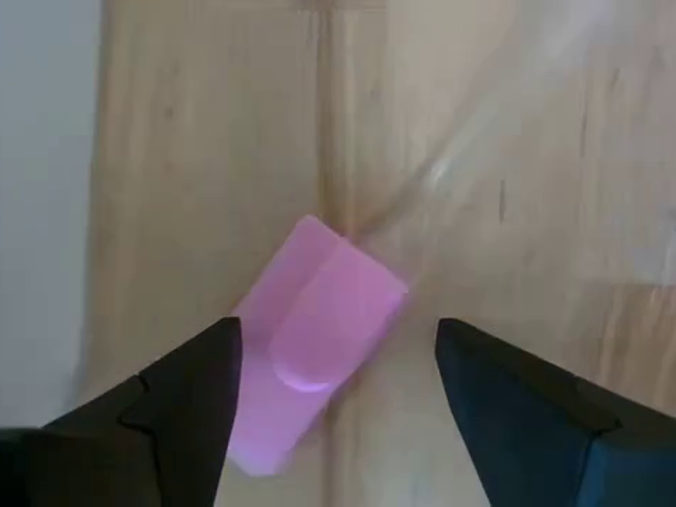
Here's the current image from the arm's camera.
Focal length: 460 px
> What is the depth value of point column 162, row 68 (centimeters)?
11.4 centimeters
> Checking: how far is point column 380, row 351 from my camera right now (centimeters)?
11.7 centimeters
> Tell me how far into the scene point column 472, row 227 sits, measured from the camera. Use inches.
4.6 inches
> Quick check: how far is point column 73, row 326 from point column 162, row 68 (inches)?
2.8 inches
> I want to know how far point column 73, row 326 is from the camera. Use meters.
0.115 meters
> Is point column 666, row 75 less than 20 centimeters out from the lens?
Yes
